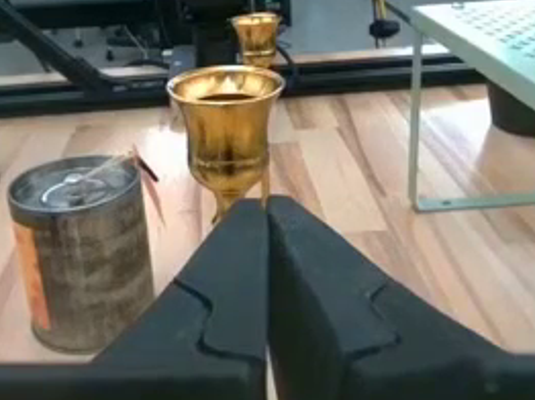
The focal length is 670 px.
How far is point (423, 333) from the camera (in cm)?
6.3
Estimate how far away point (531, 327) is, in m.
0.364
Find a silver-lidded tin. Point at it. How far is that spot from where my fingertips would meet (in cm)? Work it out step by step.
Where the fingertips would meet: at (267, 226), depth ~ 10.9 cm
Silver-lidded tin: at (76, 196), depth ~ 35.1 cm
Ahead = object depth - fingertip depth = 35.1 - 10.9 = 24.2 cm
Right of the fingertips ~ -7.7 cm
Down from the fingertips ~ 2.6 cm
Straight-line distance = sqrt(ahead**2 + right**2 + down**2) = sqrt(24.2**2 + (-7.7)**2 + 2.6**2) = 25.5 cm
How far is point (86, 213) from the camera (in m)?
0.340
